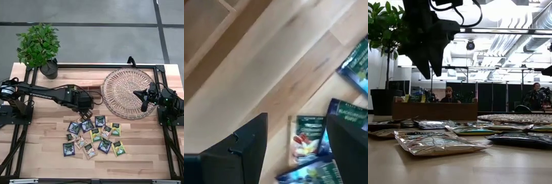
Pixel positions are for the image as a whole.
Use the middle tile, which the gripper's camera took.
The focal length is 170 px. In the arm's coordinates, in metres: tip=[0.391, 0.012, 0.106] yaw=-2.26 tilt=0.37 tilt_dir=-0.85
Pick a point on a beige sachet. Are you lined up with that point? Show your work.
Beige sachet: pixel (306, 135)
Where the gripper would land: (288, 110)
Gap right in the image ≈ 0.022 m
Gap up in the image ≈ -0.033 m
Image right, in the arm's axes = (cos(yaw), sin(yaw)) = (cos(-2.26), sin(-2.26)) = (-0.636, -0.772)
Image up, in the arm's axes = (-sin(yaw), cos(yaw)) = (0.772, -0.636)
Move = gap right × image right + gap up × image up = 0.022 × (-0.636, -0.772) + (-0.033) × (0.772, -0.636) = (-0.039, 0.004) m
Target = tip + move = (0.391, 0.012) + (-0.039, 0.004) = (0.352, 0.016) m
Length of the move = √((-0.039)² + 0.004²) = 0.039 m
Lined up (within 0.02 m)? 0.039 ≥ 0.02, so no
